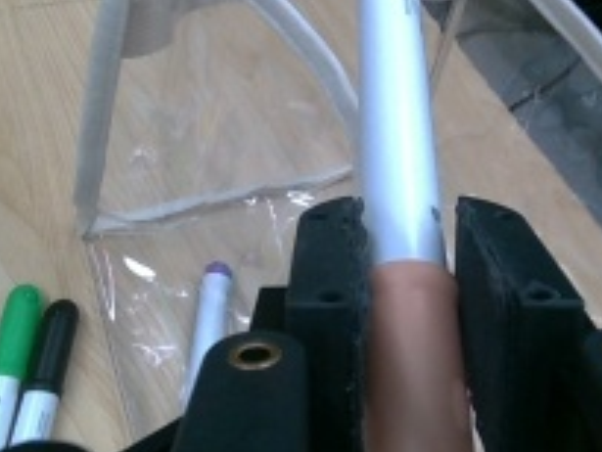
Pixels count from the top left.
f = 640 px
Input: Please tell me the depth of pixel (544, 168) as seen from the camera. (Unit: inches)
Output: 17.9 inches
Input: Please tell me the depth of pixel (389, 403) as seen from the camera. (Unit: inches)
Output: 3.5 inches
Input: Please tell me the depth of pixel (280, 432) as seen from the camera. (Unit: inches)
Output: 2.3 inches
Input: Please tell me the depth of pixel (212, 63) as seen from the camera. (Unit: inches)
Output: 17.3 inches
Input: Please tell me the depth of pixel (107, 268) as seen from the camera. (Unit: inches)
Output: 13.6 inches
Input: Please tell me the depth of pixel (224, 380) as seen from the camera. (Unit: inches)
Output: 2.6 inches
